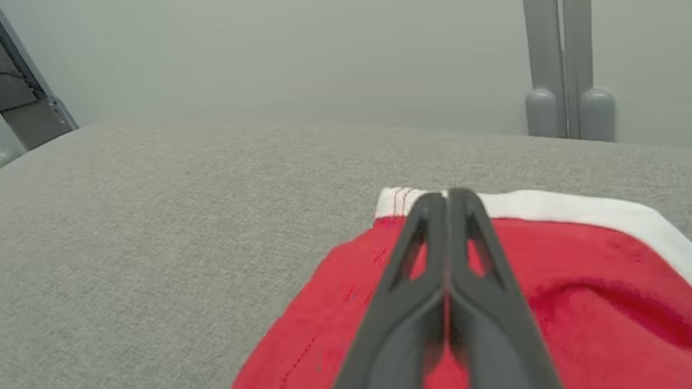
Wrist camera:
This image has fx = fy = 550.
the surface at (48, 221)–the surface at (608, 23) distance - 549mm.
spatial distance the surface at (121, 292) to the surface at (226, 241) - 60mm.
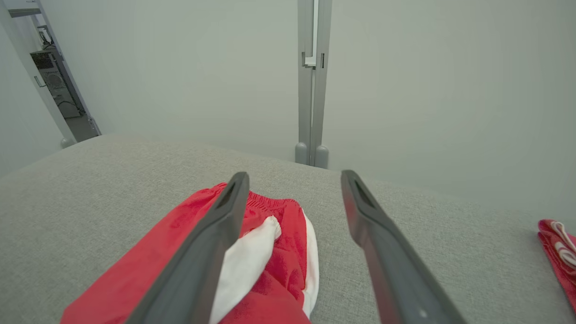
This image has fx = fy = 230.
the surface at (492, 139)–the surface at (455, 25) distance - 277mm.
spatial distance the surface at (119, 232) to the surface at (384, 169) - 632mm.
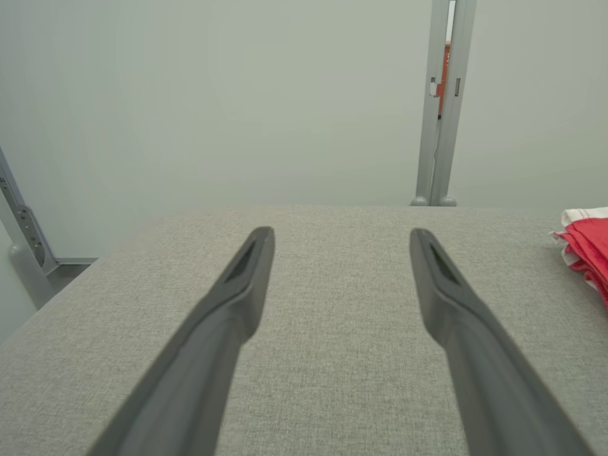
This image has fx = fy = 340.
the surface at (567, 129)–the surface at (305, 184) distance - 572mm.
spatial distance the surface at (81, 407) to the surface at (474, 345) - 269mm.
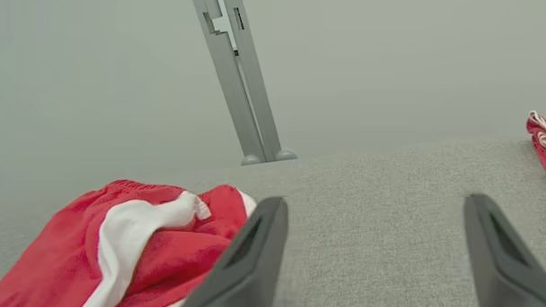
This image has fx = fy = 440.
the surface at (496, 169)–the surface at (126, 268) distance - 298mm.
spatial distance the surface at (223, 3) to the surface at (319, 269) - 572mm.
